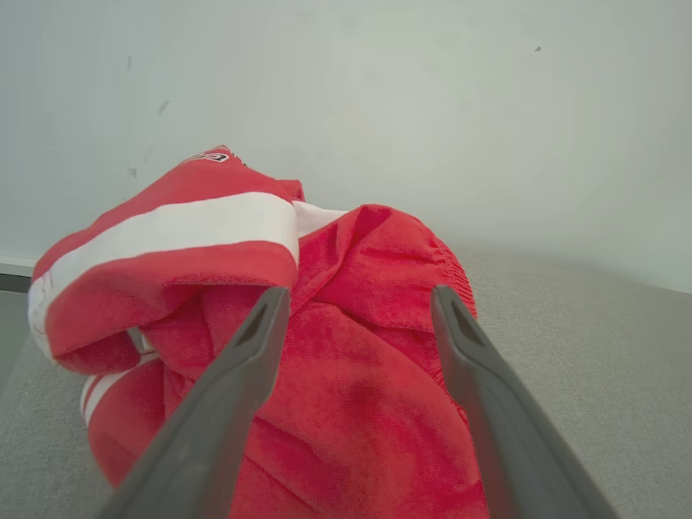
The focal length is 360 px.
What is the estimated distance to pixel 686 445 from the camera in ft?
0.79

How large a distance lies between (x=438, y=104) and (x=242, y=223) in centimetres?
35.2

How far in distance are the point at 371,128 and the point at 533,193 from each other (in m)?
0.25

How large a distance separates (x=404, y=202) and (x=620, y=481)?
0.39 m

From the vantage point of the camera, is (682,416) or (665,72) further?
(665,72)

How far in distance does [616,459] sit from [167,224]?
0.982ft

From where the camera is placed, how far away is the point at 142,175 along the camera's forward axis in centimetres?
45.7

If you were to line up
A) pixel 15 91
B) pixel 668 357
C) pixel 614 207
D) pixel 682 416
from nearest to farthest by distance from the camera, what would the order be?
1. pixel 682 416
2. pixel 668 357
3. pixel 15 91
4. pixel 614 207

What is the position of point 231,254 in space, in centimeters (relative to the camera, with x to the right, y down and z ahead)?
(-3.9, -0.2, 12.4)

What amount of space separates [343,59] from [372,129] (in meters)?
0.08

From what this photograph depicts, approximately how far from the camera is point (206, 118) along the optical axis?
0.42 metres

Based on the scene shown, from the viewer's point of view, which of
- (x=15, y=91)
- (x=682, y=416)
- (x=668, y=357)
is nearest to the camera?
(x=682, y=416)

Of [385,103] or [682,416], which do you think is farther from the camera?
[385,103]

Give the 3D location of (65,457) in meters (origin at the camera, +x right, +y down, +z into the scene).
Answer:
(-0.126, 0.089, 0.157)

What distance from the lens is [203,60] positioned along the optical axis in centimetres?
37.8

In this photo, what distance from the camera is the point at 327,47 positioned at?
0.38 meters

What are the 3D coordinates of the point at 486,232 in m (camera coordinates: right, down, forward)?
(0.218, -0.042, 0.546)

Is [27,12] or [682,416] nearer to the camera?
[682,416]

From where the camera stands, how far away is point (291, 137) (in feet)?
1.43

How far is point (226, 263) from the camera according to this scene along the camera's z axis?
12.1cm

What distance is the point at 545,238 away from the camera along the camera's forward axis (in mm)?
554

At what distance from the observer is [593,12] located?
1.147 ft

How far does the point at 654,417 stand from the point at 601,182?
352mm
